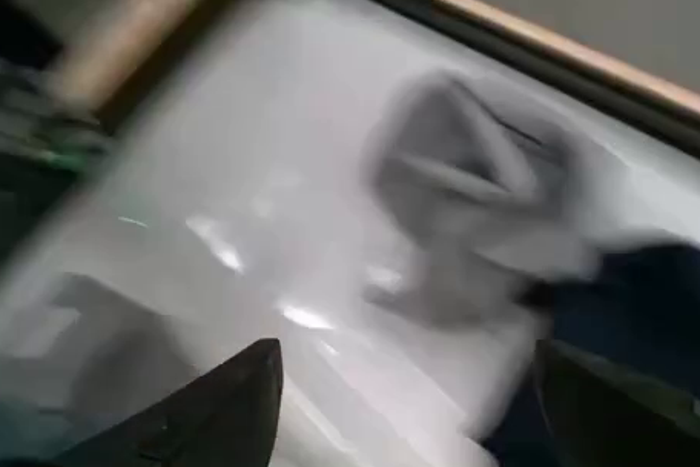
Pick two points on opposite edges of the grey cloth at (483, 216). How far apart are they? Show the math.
Physical size ≈ 14.3 cm
Edges: (483, 96), (483, 318)
Size in the image = 318 - 96 = 222 px
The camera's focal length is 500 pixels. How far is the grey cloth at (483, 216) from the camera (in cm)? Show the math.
Depth = focal length · physical size / size in the image = 500 · 14.3 / 222 = 32.2 cm
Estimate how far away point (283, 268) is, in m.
0.418
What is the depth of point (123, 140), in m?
0.540
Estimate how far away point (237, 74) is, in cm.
51.3
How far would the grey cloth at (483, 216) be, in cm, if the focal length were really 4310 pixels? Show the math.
Depth = focal length · physical size / size in the image = 4310 · 14.3 / 222 = 277.6 cm
